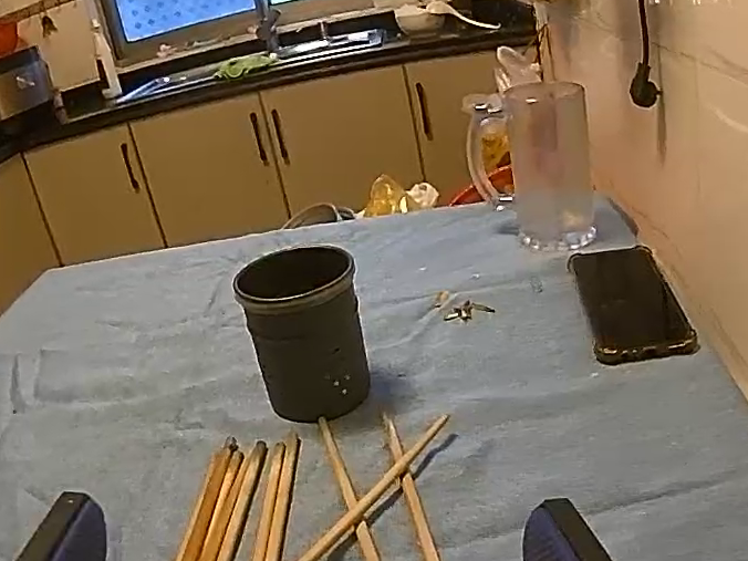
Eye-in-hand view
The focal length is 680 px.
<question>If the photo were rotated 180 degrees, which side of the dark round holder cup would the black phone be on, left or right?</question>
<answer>left</answer>
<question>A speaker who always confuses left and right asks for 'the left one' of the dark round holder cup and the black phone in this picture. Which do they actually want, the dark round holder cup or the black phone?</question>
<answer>the black phone</answer>
